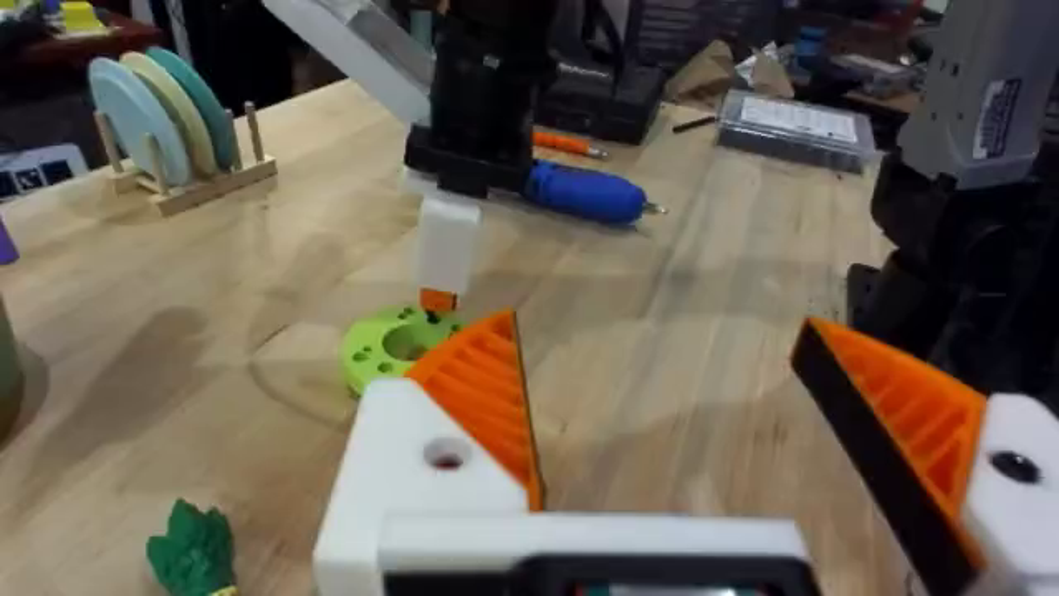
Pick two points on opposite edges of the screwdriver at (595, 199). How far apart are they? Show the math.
Actual size: about 4.6 cm
Endpoints: (591, 218), (603, 172)
Apparent size = sqrt((603 - 591)^2 + (218 - 172)^2) = 48 px
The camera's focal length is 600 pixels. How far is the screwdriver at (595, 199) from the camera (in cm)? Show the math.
Depth = focal length * actual size / apparent size = 600 * 4.6 / 48 = 57.5 cm
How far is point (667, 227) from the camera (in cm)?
60.5
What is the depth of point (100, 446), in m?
0.334
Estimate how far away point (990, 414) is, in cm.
15.0
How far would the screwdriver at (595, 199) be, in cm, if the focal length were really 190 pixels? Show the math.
Depth = focal length * actual size / apparent size = 190 * 4.6 / 48 = 18.2 cm
